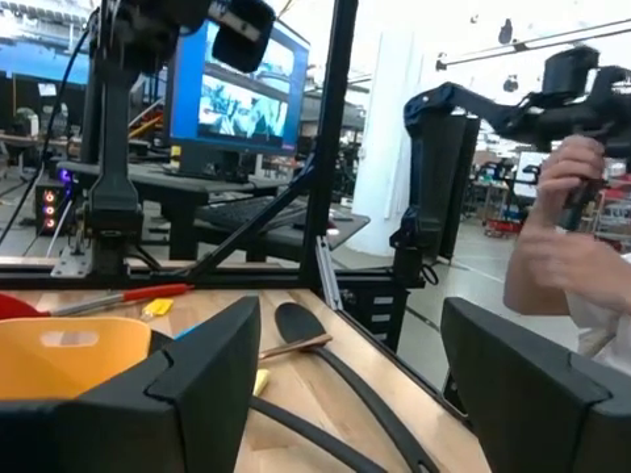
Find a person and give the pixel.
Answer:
(606, 296)

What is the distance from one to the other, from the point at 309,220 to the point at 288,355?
319 mm

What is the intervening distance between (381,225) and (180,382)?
4161 millimetres

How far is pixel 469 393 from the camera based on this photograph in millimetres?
91

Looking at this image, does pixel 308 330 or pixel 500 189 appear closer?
pixel 308 330

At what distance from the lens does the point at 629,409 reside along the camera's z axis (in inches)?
2.16

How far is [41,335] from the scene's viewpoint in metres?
0.388

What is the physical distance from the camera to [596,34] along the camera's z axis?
14.345 ft

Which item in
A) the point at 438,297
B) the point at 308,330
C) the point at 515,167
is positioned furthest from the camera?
the point at 515,167

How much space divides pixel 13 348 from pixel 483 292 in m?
3.105

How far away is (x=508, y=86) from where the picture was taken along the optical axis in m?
4.838

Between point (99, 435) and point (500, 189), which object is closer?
point (99, 435)

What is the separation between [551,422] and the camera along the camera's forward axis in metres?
0.065

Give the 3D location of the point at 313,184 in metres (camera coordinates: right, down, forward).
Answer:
(-0.004, -0.095, 0.785)

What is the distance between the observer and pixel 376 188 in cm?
418.1

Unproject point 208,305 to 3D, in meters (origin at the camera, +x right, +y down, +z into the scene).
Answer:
(-0.177, 0.114, 0.703)

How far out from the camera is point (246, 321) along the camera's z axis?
9.0 cm

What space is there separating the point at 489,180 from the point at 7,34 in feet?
17.064
